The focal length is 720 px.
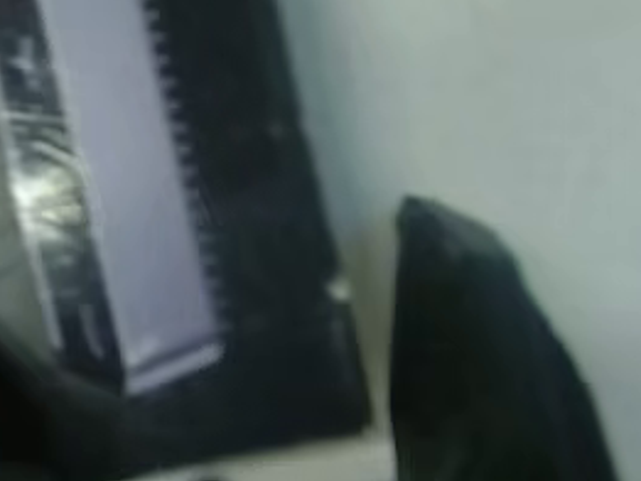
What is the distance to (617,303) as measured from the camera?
112mm

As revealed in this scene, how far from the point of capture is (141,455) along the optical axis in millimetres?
84

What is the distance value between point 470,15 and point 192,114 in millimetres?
45

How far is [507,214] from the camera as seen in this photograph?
0.113m

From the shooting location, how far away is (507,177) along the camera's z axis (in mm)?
113

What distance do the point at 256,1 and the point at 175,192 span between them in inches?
0.99

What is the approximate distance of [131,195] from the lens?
0.089 metres

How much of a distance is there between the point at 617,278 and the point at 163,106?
0.067m

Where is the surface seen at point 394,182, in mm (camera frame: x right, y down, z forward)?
(10, -8, 112)

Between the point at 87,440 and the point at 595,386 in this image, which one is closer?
the point at 87,440

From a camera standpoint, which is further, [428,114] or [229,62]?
[428,114]

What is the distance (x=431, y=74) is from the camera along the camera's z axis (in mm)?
114

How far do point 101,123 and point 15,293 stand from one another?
24mm

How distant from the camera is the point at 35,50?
9.1 centimetres

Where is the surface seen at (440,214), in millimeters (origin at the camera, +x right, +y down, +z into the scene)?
(15, -3, 101)

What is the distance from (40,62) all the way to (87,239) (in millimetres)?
24

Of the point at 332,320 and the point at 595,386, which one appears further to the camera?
the point at 595,386

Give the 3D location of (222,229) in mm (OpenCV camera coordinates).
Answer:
(-12, -1, 90)

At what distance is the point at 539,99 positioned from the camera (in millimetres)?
114

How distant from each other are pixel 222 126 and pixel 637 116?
5.9 cm

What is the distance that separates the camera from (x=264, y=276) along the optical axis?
89 millimetres
